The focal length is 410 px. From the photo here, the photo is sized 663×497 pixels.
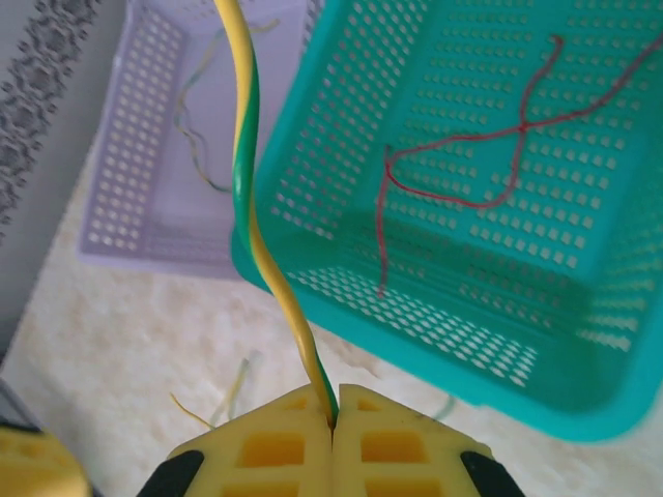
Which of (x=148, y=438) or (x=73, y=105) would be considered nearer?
(x=148, y=438)

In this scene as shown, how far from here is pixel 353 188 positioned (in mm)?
365

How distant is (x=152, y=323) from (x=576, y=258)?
43.0 centimetres

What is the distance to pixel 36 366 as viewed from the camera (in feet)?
1.836

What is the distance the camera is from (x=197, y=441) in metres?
0.067

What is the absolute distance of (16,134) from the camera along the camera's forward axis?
575 millimetres

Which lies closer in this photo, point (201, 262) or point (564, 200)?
point (564, 200)

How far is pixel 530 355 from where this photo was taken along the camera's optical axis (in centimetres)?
25.6

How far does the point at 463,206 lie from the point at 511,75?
11.6cm

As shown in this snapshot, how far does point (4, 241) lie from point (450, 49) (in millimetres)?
665

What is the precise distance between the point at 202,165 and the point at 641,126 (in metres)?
0.417

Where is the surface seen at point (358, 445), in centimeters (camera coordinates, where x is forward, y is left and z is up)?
(6.6, -0.4, -3.2)

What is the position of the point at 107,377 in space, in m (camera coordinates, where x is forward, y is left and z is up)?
(0.489, 0.272, -0.151)

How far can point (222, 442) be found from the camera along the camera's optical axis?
0.219 ft

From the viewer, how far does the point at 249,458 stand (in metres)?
0.069

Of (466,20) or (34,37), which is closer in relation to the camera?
(466,20)

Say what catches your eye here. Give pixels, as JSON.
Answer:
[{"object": "yellow-green cable", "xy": [249, 176]}, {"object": "red cable", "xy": [456, 145]}, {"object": "pale cable", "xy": [198, 135]}]

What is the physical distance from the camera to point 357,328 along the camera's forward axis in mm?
242
